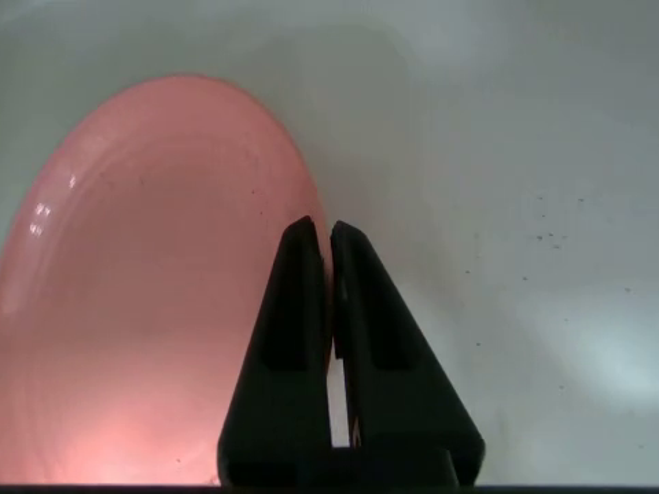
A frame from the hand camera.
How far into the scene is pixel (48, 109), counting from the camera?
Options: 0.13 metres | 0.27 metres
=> 0.27 metres
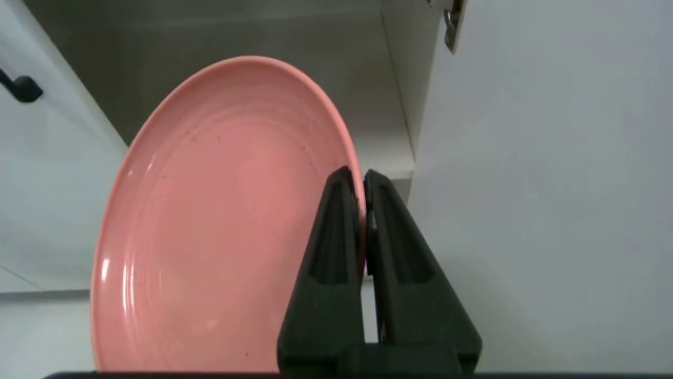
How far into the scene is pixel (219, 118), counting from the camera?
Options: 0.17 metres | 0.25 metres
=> 0.17 metres
